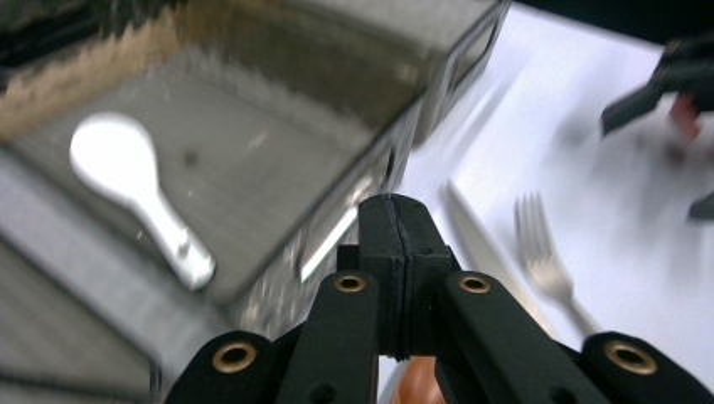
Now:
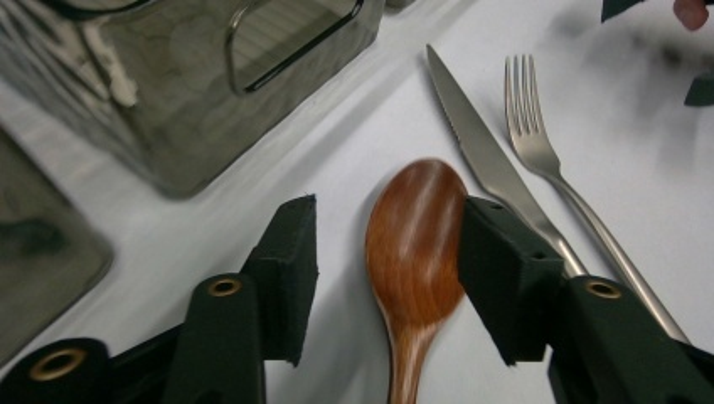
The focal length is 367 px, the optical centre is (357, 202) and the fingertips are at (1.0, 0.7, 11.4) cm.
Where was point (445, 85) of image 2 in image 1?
[464, 220]
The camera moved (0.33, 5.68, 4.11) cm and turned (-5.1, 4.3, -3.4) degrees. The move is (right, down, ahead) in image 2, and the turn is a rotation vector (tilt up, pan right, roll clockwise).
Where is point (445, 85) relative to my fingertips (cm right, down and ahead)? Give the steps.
Same point in image 1: (464, 220)
Lens distortion: small
Without the rotation = (464, 220) rotated by (5.1, -4.3, 3.4) degrees = (434, 193)
Parallax in y = 193 - 85 = 108 px
Pixels from centre = 193 - 202 = -9 px
Depth = (focal length * move down - pixels from centre * move ahead) / parallax = (367 * 5.68 - (-9) * 4.11) / 108 = (2084.56 - (-36.99)) / 108 = 2121.55 / 108 = 19.6 cm
Right of the camera = (x - centre x) * depth / focal length = (445 - 357) * 19.6 / 367 = 4.7 cm
Down from the camera = (y - centre y) * depth / focal length = (85 - 202) * 19.6 / 367 = -6.2 cm
Offset = (right, down, depth) - fingertips = (4.7, -6.2, 19.6) - (1.0, 0.7, 11.4) = (3.7, -6.9, 8.2) cm
Between the fingers? no
